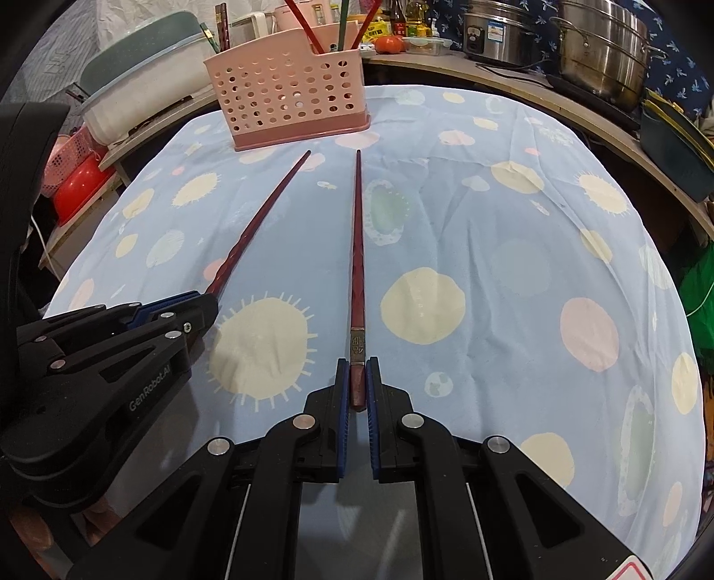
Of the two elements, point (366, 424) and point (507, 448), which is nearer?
point (507, 448)

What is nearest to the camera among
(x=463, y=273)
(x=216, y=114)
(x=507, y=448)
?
(x=507, y=448)

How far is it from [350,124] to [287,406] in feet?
1.02

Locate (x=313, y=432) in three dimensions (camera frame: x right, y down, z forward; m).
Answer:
(-0.013, 0.037, 0.071)

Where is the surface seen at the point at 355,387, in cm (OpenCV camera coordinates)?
(-0.1, 3.8, 11.7)

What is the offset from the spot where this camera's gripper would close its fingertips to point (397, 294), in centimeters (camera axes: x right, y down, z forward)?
(2.1, -4.0, 2.5)

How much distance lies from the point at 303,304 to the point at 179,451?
0.11 m

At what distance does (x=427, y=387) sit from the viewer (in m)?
0.12

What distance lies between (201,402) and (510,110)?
0.50 metres

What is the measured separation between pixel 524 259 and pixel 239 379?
0.19 meters

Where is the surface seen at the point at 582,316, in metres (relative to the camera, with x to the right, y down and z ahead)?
(0.135, 0.010, 0.127)

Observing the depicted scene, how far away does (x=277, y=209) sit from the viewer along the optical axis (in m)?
0.21

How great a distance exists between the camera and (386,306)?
15.1 cm

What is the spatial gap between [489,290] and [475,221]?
5.8cm

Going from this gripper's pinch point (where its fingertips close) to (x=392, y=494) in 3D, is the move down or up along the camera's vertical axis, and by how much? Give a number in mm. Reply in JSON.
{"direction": "down", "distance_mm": 45}

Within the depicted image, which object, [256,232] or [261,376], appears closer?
[261,376]

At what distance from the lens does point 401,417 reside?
0.08m

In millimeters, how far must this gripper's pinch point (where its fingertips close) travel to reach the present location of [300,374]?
31

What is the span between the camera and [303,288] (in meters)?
0.16

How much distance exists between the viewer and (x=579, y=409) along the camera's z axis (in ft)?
0.33

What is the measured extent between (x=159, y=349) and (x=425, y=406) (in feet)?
0.37

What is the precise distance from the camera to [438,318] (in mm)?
143

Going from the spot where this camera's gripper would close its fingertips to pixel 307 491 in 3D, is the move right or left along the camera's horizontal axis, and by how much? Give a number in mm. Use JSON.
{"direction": "left", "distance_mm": 24}

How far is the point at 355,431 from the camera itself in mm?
114

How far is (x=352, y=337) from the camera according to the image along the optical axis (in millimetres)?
138

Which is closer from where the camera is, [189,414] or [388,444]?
[388,444]

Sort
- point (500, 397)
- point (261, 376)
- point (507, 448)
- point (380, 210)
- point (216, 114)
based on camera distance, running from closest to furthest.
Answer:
point (507, 448)
point (500, 397)
point (261, 376)
point (380, 210)
point (216, 114)
